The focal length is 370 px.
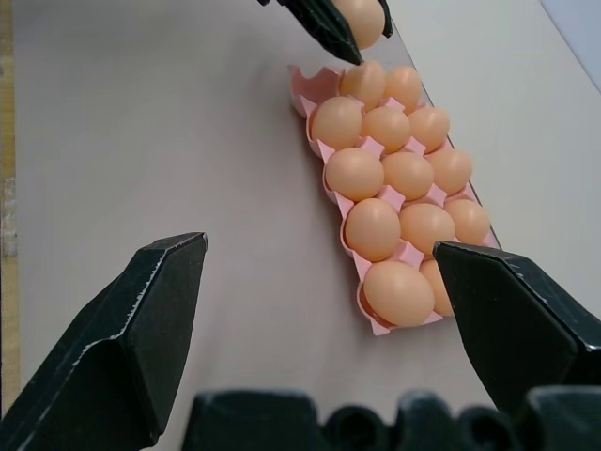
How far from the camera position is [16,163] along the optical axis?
9.49 inches

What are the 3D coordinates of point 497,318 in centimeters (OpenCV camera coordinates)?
(4.1, 1.9, 7.4)

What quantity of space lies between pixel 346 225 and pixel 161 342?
0.20 metres

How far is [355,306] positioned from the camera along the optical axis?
27.0 centimetres

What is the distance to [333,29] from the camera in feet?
0.81

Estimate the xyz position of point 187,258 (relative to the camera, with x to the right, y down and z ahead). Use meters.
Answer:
(-0.026, 0.008, 0.090)

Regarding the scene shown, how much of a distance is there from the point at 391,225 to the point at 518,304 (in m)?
0.18

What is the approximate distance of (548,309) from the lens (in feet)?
0.20

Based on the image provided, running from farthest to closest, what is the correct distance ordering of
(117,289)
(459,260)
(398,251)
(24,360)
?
1. (398,251)
2. (24,360)
3. (459,260)
4. (117,289)

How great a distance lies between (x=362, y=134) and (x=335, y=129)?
3.4 centimetres

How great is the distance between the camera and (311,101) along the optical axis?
304 millimetres

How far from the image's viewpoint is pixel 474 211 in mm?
289

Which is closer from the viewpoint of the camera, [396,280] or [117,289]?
[117,289]

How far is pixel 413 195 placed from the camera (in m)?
0.28

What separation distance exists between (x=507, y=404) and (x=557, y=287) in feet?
0.08

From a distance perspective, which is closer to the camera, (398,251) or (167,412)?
(167,412)

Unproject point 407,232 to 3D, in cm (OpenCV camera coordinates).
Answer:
(8.1, 0.5, 27.0)

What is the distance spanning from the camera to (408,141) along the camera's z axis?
1.019ft

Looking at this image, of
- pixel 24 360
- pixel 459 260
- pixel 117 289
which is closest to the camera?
pixel 117 289

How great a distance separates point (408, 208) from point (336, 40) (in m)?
0.13

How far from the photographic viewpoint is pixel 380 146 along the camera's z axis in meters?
0.30

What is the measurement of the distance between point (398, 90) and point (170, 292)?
31.5 cm

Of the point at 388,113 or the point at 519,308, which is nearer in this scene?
the point at 519,308
